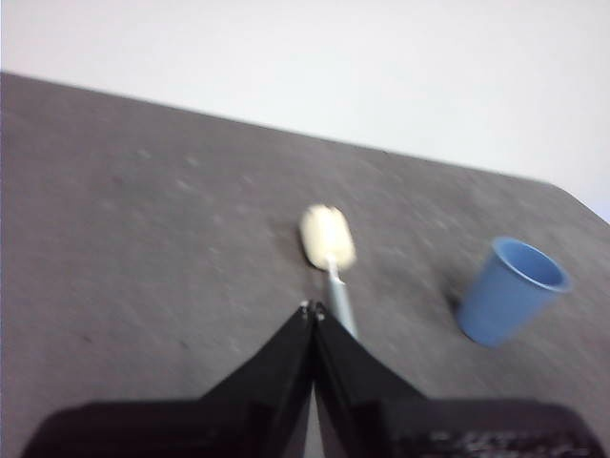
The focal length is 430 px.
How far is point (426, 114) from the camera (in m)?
0.86
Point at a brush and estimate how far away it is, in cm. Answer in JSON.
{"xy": [331, 251], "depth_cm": 48.3}
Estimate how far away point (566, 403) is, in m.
0.46
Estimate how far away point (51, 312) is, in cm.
34.4
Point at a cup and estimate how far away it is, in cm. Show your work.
Position in the image: (511, 290)
Opposite edges: (481, 343), (539, 251)
Span in the image = sqrt((539 - 481)^2 + (343 - 251)^2) = 109 px
Physical span: about 12.1 cm
Distance from the camera = focal length * physical span / span in the image = 430 * 12.1 / 109 = 47.7 cm
